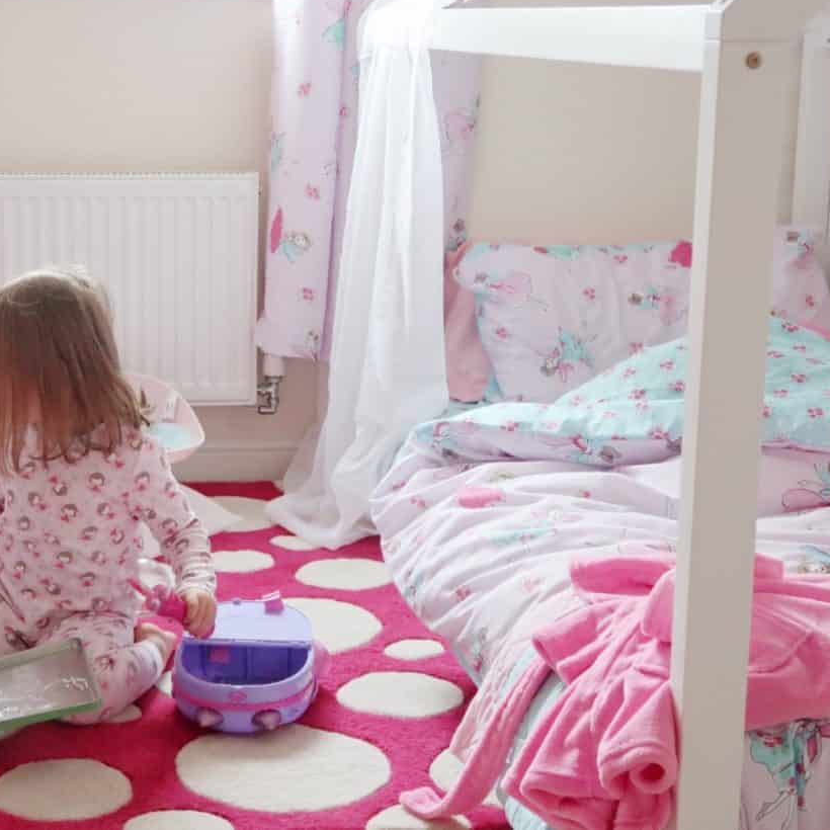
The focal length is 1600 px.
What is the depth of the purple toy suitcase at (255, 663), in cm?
219.7
